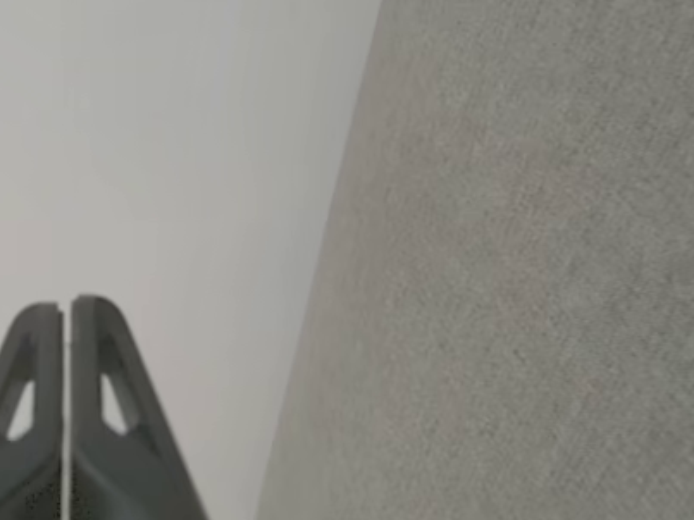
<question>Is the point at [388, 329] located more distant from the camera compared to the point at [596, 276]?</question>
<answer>yes</answer>
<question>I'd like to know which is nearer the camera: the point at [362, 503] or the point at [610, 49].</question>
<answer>the point at [610, 49]</answer>
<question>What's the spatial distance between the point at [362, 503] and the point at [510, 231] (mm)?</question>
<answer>156 mm</answer>
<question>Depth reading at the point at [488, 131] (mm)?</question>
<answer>301 mm</answer>
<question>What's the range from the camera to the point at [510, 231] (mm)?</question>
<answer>285 mm</answer>
